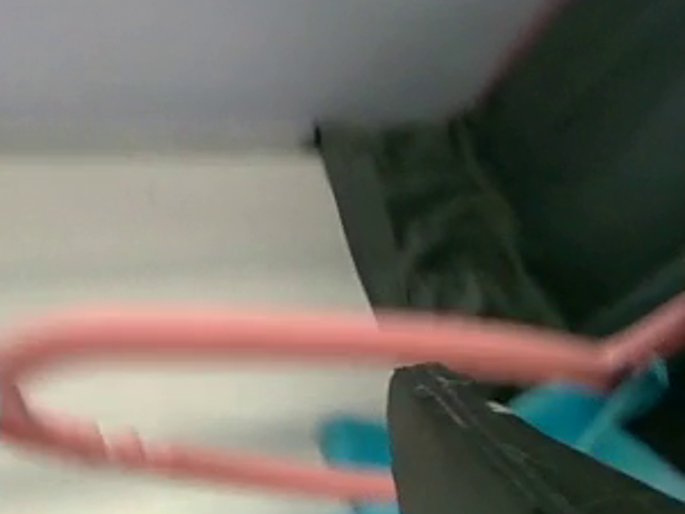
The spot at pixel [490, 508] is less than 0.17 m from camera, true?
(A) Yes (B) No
A
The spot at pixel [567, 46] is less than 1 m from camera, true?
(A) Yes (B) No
A
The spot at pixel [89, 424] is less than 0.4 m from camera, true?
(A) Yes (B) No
B
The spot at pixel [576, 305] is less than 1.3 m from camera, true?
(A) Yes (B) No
A
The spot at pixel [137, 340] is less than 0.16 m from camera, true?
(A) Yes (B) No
B
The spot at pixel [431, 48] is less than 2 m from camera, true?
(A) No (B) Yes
B
